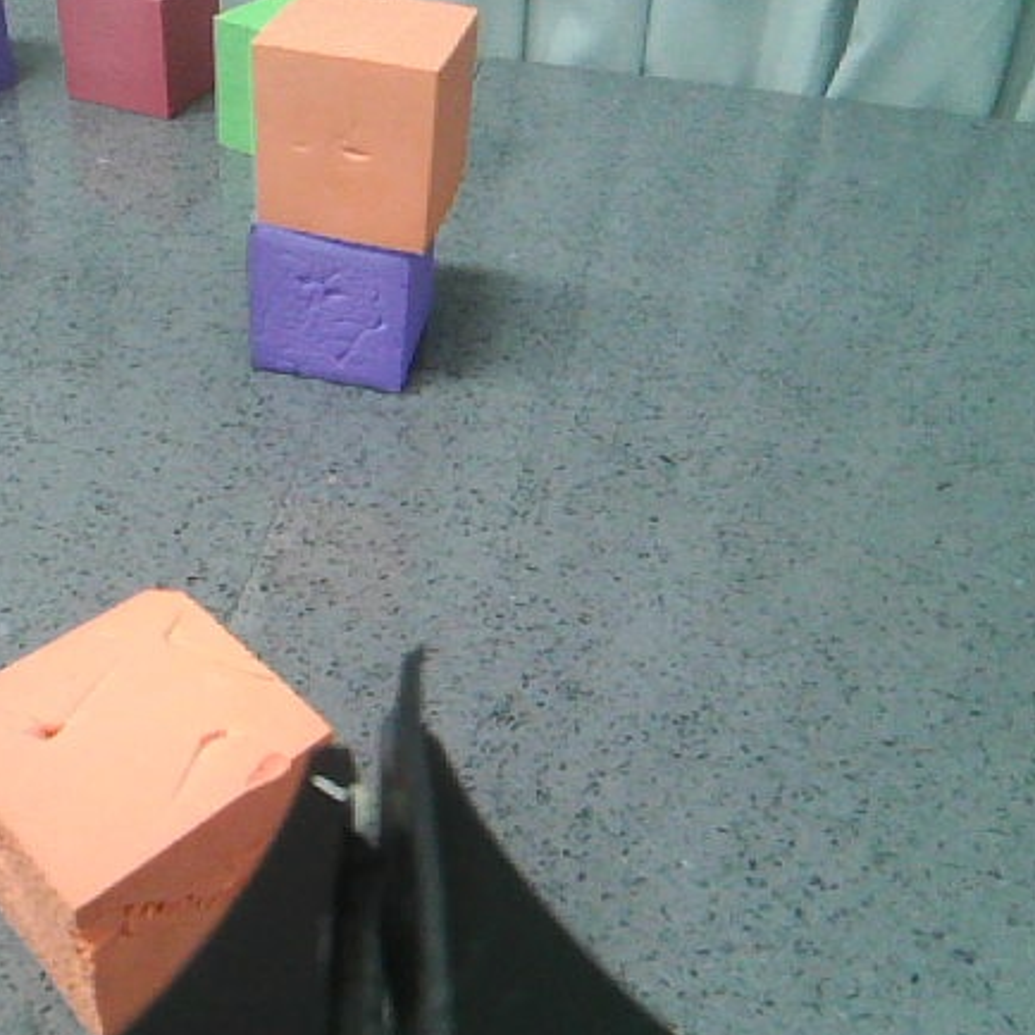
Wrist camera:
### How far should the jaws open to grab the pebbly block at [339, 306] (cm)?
6.5

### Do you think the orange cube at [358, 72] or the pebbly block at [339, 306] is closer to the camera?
orange cube

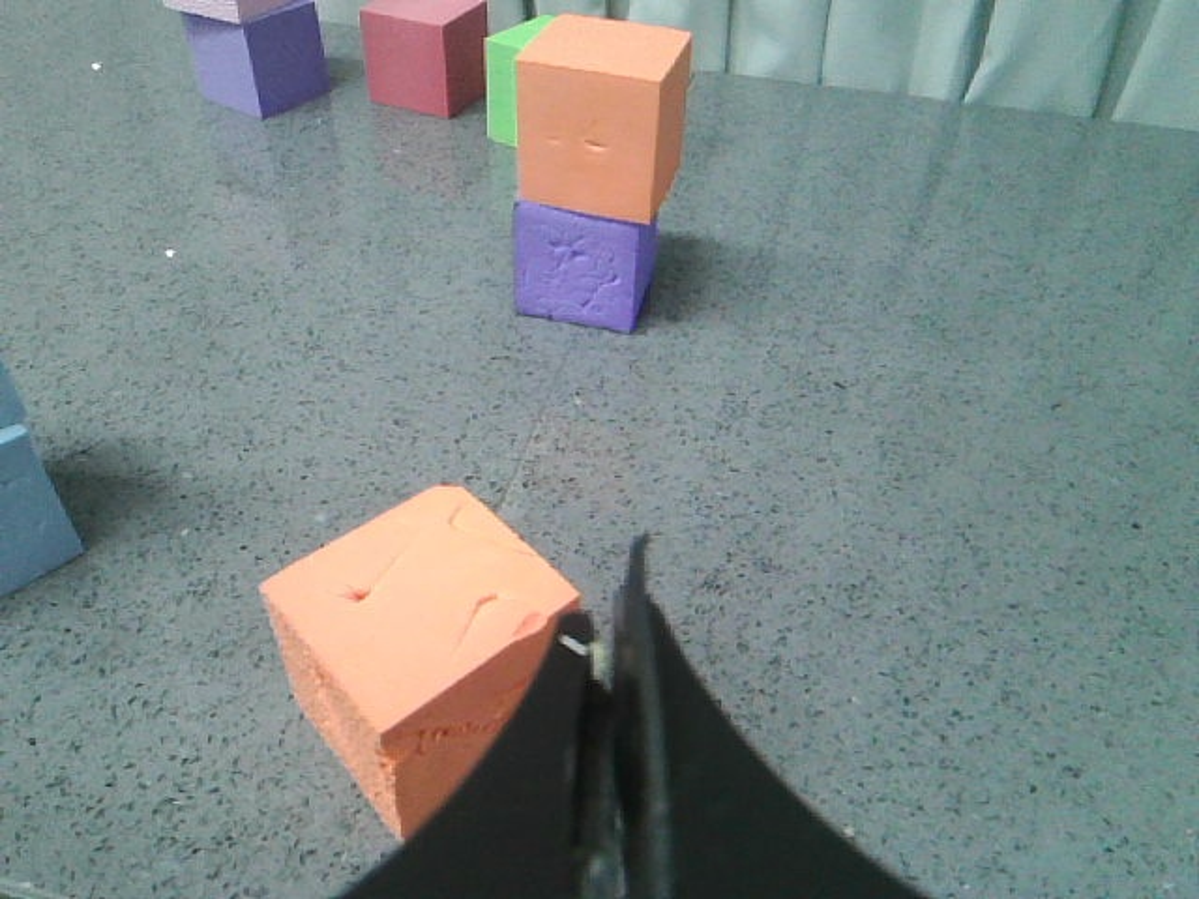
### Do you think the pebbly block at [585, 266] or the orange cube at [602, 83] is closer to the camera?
orange cube

